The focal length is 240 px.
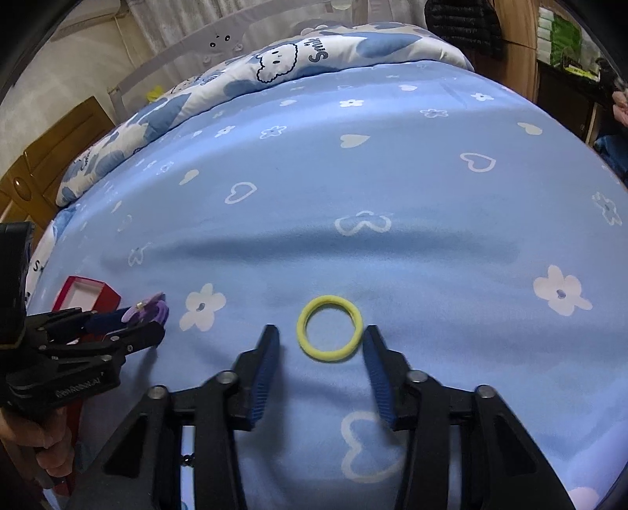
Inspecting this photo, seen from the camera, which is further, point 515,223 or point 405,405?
point 515,223

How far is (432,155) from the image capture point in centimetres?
19.9

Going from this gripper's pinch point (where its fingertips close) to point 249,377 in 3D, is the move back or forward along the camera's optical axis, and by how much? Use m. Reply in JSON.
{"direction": "back", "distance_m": 0.052}

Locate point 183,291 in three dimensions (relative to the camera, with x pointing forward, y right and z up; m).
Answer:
(0.178, -0.112, -0.019)

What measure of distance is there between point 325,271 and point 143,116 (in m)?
1.141

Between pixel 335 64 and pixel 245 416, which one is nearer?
pixel 245 416

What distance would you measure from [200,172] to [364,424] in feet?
1.189

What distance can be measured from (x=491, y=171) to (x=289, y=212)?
0.189 meters

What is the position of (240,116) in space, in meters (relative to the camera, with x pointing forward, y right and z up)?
(0.443, -0.175, 0.343)

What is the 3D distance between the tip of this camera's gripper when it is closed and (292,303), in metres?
0.028

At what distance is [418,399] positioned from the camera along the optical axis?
0.217ft

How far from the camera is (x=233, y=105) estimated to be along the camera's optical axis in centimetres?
56.2

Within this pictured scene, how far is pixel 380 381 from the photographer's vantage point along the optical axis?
8.6 centimetres

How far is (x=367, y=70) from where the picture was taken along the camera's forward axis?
519 millimetres

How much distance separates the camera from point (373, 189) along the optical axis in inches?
7.42

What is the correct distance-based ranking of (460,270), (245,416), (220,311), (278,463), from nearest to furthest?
(245,416) < (278,463) < (460,270) < (220,311)

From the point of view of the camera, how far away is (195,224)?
0.754 ft

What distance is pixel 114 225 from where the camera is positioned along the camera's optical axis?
0.322 meters

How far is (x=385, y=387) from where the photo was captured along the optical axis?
79 millimetres

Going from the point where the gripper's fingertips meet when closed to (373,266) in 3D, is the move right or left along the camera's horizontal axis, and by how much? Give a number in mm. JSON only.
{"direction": "right", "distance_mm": 32}

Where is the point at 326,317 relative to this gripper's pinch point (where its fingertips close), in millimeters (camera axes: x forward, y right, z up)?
(5, 3, 9)

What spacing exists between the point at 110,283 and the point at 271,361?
10.80 inches

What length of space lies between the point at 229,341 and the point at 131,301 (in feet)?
0.475

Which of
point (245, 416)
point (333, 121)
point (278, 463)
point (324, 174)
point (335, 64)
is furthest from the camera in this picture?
point (335, 64)

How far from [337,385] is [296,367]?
0.024 m

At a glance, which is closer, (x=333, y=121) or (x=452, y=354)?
(x=452, y=354)

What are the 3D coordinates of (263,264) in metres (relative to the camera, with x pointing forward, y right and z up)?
(0.170, -0.040, 0.003)
